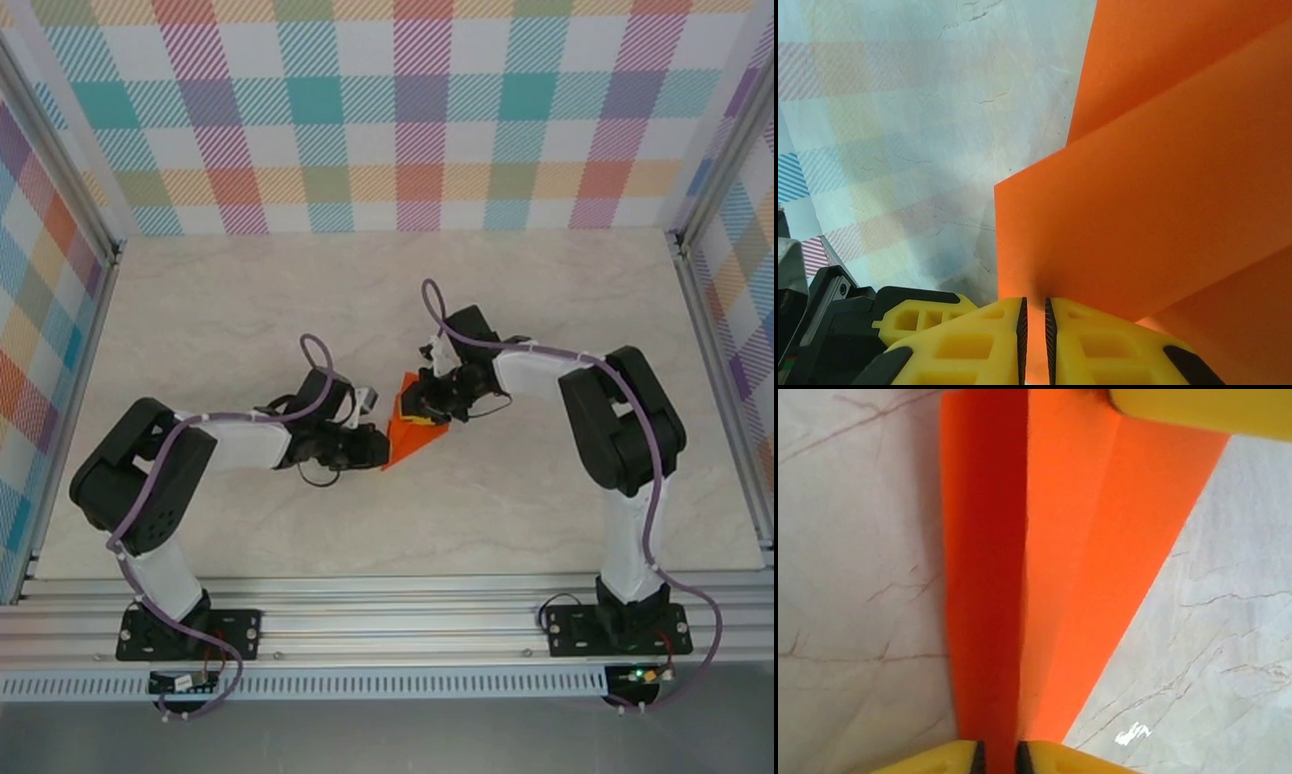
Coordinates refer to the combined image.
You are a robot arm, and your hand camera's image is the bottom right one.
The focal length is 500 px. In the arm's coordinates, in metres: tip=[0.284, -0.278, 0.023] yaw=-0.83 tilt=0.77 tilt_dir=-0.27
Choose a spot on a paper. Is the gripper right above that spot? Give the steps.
Paper: pixel (1068, 528)
Spot straight below the gripper: (994, 762)
Offset right in the image ≈ 0.017 m
Offset up in the image ≈ 0.045 m
Image right, in the arm's axes = (cos(yaw), sin(yaw)) = (cos(-0.83), sin(-0.83)) = (0.675, -0.738)
Image up, in the arm's axes = (-sin(yaw), cos(yaw)) = (0.738, 0.675)
Move = offset right × image right + offset up × image up = 0.017 × (0.675, -0.738) + 0.045 × (0.738, 0.675) = (0.045, 0.018) m
Target = tip + move = (0.284, -0.278) + (0.045, 0.018) = (0.329, -0.260) m
Length of the move = √(0.045² + 0.018²) = 0.048 m
Lined up (within 0.02 m)? 0.048 ≥ 0.02, so no
